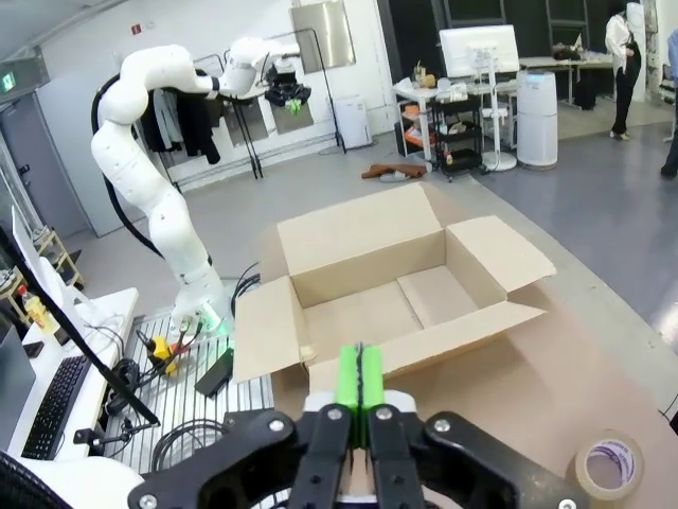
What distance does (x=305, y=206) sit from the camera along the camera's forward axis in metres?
3.27

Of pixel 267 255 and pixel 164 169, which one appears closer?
pixel 267 255

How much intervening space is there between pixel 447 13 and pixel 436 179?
8.028 ft

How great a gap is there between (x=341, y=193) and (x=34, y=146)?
3.95 metres

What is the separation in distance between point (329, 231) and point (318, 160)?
3.55 metres

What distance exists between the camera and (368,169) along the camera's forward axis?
369.7 cm

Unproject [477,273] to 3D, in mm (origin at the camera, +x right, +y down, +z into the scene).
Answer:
(262, 19, 692)

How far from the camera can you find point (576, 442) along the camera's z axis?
0.45 meters

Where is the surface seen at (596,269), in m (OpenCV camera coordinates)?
(1.539, 0.041, 1.903)

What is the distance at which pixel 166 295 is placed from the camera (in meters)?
2.60

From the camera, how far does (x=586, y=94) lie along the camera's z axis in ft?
13.94

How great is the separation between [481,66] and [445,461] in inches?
135.15

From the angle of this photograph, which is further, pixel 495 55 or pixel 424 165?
pixel 424 165

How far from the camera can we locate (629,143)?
10.709 ft

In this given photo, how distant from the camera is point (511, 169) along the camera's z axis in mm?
3160

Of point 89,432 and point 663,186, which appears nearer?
point 89,432

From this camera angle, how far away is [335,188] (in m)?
3.45
